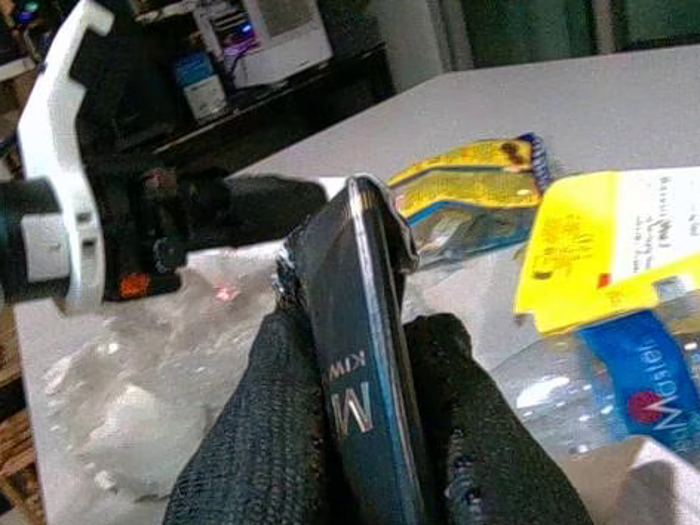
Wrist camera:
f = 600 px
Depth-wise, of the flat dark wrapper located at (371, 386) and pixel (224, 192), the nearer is the flat dark wrapper located at (371, 386).
